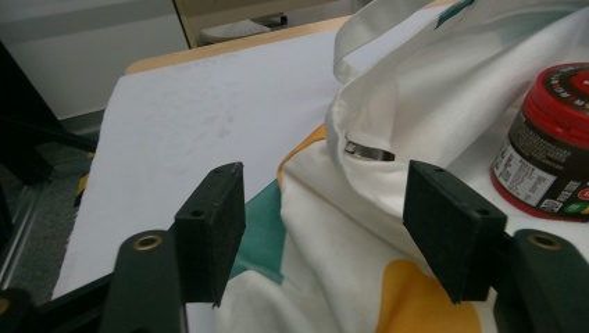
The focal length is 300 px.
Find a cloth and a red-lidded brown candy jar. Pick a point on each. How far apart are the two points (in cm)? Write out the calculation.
Cloth: at (347, 229), depth ≈ 15.7 cm
Red-lidded brown candy jar: at (549, 146), depth ≈ 15.7 cm
Difference across the image ≈ 11.5 cm
Depth difference = 15.7 - 15.7 = 0.0 cm
Total distance = √(difference across the image² + depth difference²) = √(11.5² + 0.0²) = 11.5 cm
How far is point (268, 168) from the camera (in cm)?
24.3
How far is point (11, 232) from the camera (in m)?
0.94
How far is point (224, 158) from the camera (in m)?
0.26
